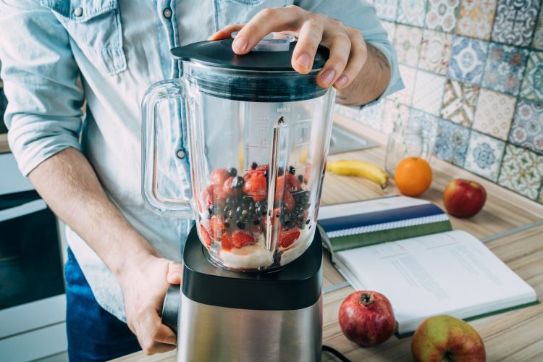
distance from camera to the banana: 1402 mm.
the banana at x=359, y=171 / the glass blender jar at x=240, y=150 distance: 682 mm.
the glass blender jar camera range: 750 mm.
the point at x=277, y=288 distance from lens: 712 mm.
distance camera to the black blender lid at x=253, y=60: 661 mm.
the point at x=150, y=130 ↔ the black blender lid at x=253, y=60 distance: 153 mm.
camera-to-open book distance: 1050 mm.
